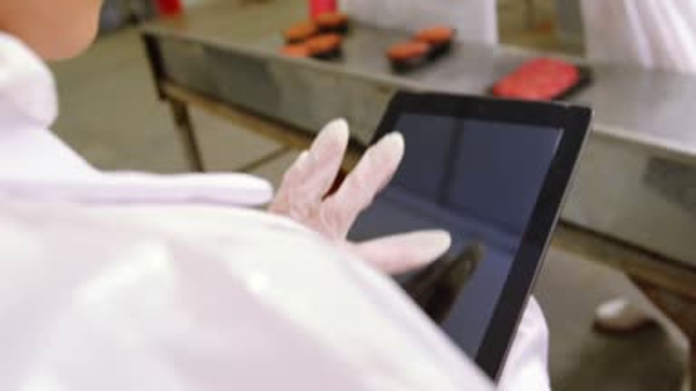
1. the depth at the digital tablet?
Approximately 37.2 inches
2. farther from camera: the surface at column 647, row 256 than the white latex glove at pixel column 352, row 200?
Yes
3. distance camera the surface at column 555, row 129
Approximately 35.8 inches
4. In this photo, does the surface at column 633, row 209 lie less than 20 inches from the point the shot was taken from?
No
